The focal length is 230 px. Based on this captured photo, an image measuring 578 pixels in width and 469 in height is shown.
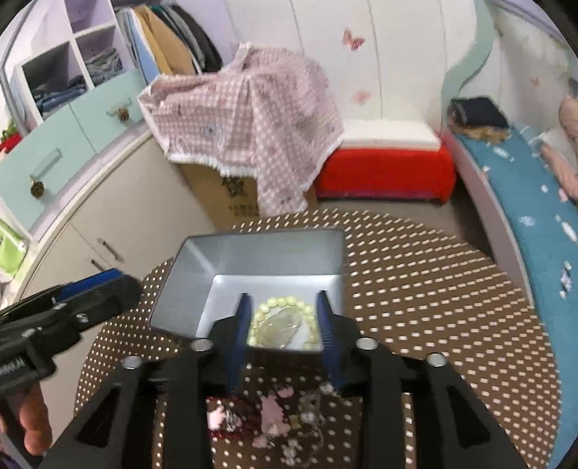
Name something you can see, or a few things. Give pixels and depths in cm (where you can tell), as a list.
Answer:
- silver tin box [247,254]: 21.4 cm
- pale jade pendant [284,326]: 18.6 cm
- pale green bead bracelet [282,302]

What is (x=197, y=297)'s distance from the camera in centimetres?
21.6

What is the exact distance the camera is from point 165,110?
0.677 m

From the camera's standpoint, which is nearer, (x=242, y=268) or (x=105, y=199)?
(x=242, y=268)

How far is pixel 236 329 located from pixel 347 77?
1.404 meters

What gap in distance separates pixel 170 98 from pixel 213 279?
79.4 centimetres

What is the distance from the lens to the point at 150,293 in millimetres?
260

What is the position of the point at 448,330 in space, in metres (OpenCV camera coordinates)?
(0.139, 0.080, 0.156)

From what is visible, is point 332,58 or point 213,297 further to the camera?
point 332,58

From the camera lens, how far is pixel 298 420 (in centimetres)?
13.7

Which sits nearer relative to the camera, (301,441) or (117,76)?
(301,441)

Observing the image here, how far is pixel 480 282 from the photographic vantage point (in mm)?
172

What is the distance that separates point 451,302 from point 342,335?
15.9cm

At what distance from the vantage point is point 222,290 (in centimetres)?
23.8

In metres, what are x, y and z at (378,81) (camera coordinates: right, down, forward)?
(0.511, -0.867, 1.051)

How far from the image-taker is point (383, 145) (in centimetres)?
104.5

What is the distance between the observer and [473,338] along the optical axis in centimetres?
14.2
